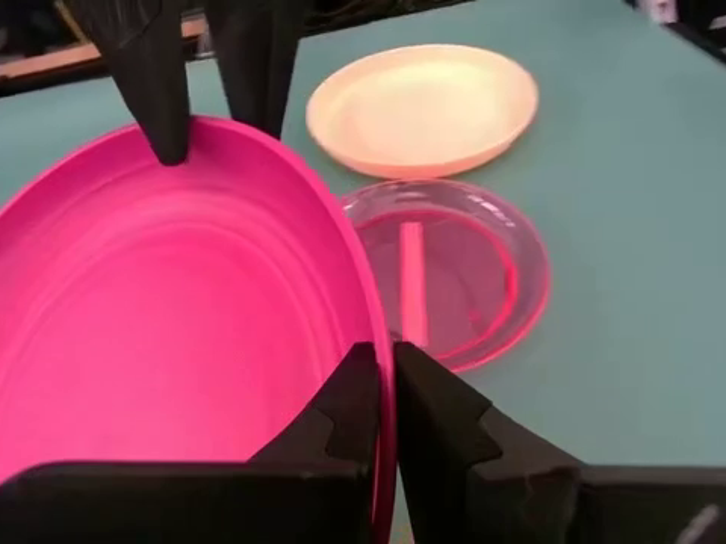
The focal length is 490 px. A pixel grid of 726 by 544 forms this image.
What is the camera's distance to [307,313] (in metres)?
0.136

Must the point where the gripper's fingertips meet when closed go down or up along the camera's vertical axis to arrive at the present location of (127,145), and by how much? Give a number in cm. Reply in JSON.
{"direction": "up", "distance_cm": 6.4}

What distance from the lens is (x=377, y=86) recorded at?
458mm

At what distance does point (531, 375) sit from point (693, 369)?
79 millimetres

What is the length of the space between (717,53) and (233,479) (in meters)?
0.557

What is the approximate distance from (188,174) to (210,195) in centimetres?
1.1

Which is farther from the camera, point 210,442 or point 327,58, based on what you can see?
point 327,58

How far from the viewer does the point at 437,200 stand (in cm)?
35.0

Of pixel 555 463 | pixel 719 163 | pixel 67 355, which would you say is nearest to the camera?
pixel 555 463

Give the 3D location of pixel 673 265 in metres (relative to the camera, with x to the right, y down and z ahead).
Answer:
(0.183, -0.004, 0.299)

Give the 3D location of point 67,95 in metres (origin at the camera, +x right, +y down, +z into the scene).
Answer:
(-0.335, -0.199, 0.533)

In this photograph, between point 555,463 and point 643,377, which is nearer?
point 555,463

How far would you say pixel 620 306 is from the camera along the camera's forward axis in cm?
28.4

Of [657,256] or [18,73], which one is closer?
[657,256]

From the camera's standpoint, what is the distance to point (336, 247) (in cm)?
12.7

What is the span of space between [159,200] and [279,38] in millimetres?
68

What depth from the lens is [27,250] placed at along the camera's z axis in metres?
0.173

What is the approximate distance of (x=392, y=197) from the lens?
1.173ft

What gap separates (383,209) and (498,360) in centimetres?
13.8

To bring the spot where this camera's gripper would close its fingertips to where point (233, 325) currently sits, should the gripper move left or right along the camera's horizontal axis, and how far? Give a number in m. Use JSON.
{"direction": "left", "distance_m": 0.043}

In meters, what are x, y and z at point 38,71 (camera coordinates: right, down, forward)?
(-0.402, -0.248, 0.580)

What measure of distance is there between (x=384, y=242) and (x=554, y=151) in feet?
0.508

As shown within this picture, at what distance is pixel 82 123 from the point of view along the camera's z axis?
48.9 centimetres

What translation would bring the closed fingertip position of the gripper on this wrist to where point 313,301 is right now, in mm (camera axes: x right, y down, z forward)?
(-17, -12, 26)

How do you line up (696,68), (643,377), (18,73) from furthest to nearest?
(18,73) > (696,68) > (643,377)

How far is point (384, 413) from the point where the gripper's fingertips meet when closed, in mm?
21

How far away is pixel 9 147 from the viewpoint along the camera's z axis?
47.5 cm
